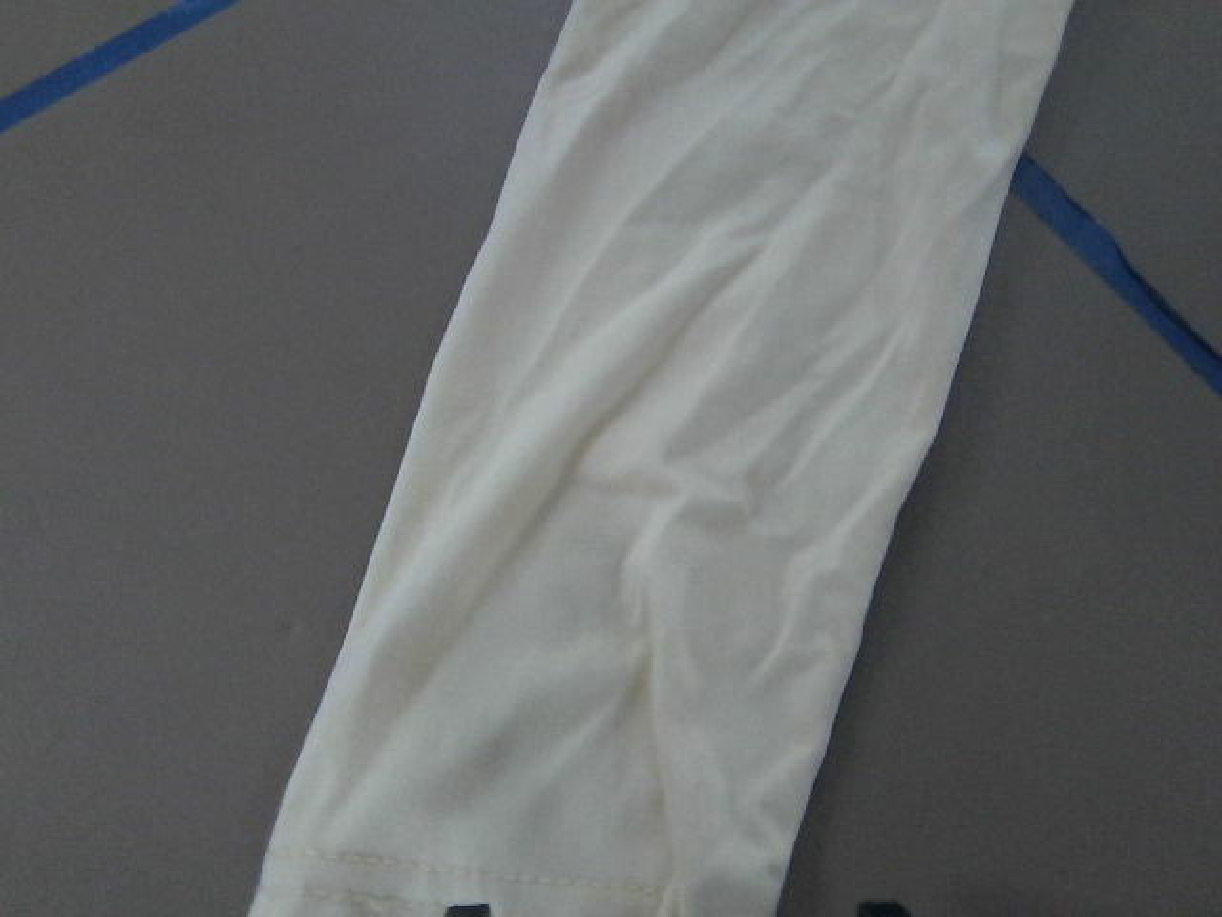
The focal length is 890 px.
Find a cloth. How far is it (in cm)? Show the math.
Pixel: (690, 381)
Opposite edges: (430, 380), (888, 534)
Apparent span = √((888 − 430)² + (534 − 380)²) = 483 px
Physical span ≈ 10.3 cm
Distance from the camera = focal length × physical span / apparent span = 890 × 10.3 / 483 = 19.0 cm
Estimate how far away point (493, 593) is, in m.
0.18
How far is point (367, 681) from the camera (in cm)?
17.7
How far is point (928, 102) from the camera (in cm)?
21.3
